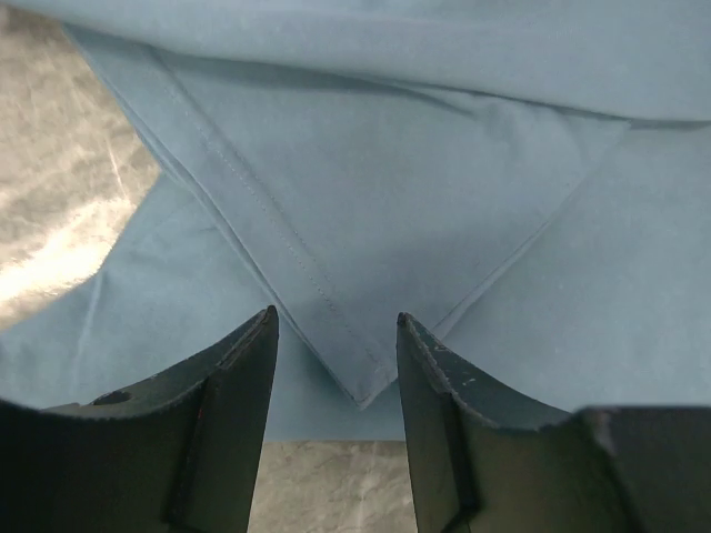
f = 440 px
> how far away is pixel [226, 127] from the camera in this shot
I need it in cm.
19.3 cm
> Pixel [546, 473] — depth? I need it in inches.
1.7 in
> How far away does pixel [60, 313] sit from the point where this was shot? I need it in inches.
7.1 in
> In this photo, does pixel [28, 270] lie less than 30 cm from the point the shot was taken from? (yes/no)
yes
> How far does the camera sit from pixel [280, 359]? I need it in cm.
19.7 cm
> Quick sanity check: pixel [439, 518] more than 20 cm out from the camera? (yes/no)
no
